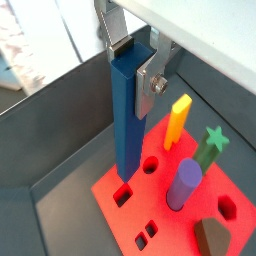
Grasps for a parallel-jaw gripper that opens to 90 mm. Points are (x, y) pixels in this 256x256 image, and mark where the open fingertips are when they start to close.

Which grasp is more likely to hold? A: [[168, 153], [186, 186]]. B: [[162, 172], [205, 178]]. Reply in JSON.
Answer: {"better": "B", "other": "finger_hits_object"}

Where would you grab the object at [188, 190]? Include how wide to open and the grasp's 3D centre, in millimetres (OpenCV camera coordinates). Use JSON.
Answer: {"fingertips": [[169, 167], [199, 198]], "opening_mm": 55, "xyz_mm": [92, 64, 244]}

